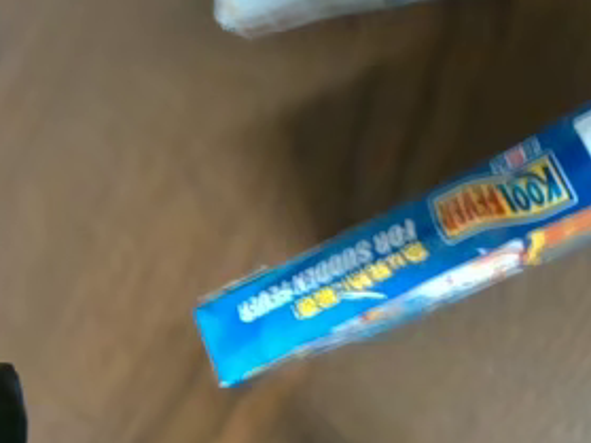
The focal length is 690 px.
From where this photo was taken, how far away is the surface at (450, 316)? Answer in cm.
27.9

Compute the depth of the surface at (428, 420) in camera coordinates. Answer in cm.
28.4

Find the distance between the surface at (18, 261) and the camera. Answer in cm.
38.6

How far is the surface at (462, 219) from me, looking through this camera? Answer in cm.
17.1

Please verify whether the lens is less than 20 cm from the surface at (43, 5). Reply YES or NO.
NO

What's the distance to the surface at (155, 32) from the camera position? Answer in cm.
34.1

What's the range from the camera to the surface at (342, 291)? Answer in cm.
18.6

